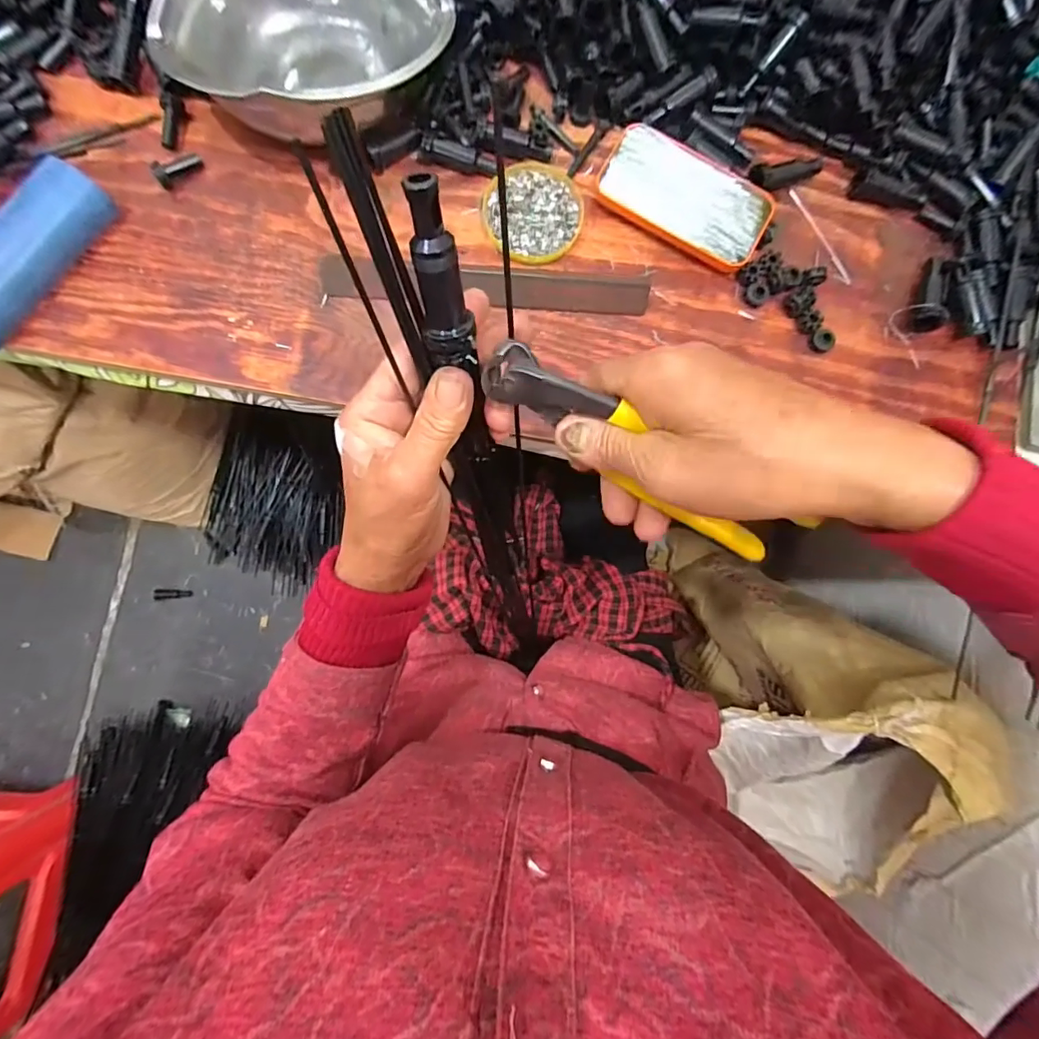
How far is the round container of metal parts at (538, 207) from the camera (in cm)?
43.5
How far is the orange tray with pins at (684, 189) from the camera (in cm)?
43.4
